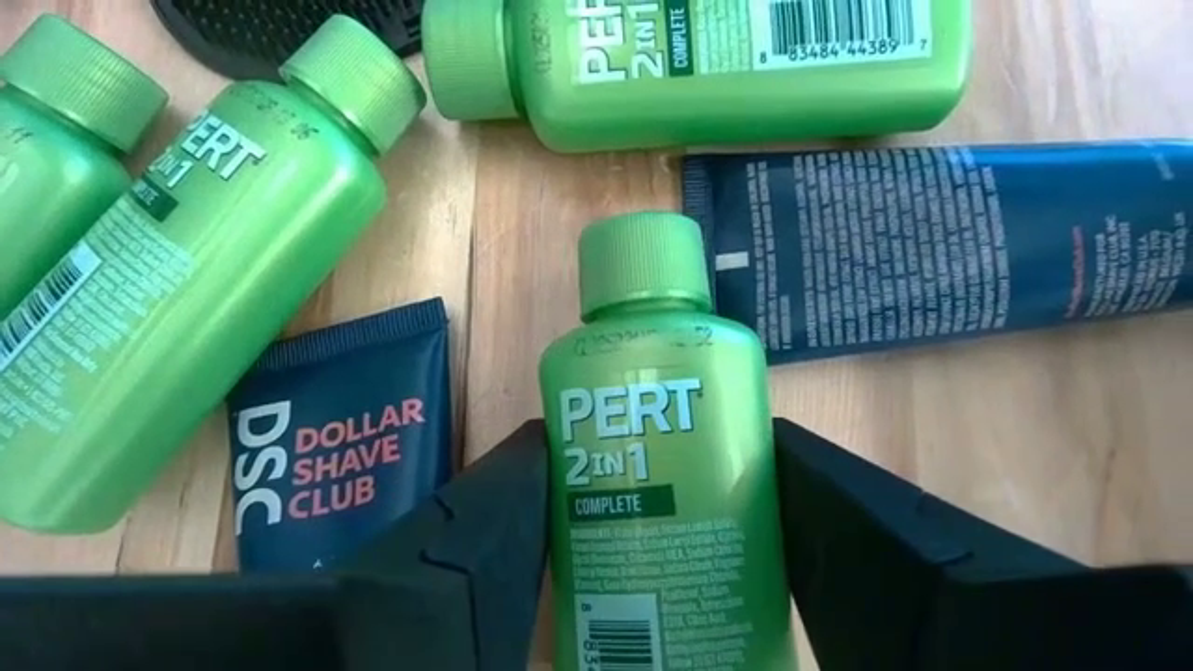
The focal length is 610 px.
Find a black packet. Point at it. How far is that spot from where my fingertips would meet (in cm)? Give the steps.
Where the fingertips would meet: at (667, 438), depth: about 10.9 cm
Black packet: at (342, 399), depth: about 11.0 cm
Forward = object depth - fingertip depth = 11.0 - 10.9 = 0.1 cm
Right of the fingertips: about -5.9 cm
Down from the fingertips: about -0.7 cm
Total distance = sqrt(forward^2 + right^2 + down^2) = sqrt(0.1^2 + (-5.9)^2 + (-0.7)^2) = 5.9 cm
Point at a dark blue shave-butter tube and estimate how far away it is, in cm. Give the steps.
Position in the image: (888, 248)
Opposite edges: (937, 147), (944, 341)
Span in the image = sqrt((944 - 937)^2 + (341 - 147)^2) = 194 px
Physical span: about 3.5 cm
Distance from the camera = focal length * physical span / span in the image = 610 * 3.5 / 194 = 11.0 cm
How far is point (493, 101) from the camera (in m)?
0.114
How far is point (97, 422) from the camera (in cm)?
9.4
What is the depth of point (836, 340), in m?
0.108
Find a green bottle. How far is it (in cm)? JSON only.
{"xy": [673, 602], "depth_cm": 8.1}
